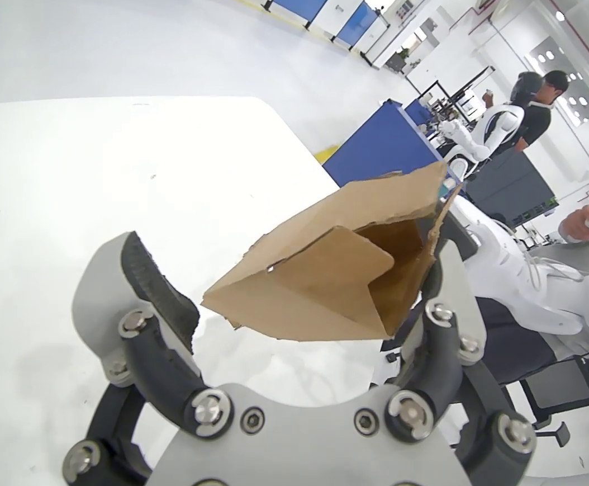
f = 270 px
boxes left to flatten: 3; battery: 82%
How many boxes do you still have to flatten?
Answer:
3 boxes
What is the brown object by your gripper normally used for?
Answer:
Holding or packing things
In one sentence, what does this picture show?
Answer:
A robot gripper is at a brown cardboard box over a white table, with a bright lab-like room and people in the background.
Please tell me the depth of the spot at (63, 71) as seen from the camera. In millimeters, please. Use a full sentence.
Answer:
The spot at (63, 71) has a depth from the camera of 1119 mm.
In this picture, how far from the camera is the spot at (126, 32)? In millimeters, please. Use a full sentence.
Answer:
From the lens, the spot at (126, 32) is about 1506 mm away.
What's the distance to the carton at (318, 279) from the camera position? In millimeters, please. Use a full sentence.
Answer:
Seen from the camera, the carton at (318, 279) lies at a depth of 116 mm.
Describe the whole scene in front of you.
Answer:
A torn, open brown cardboard box is between the two fingers of my gripper, above a white table. Behind it is a bright room with a pale floor, blue and white cabinets, and white robotic equipment. A person in a dark top is in the background on the right, and part of another person shows at the right edge.
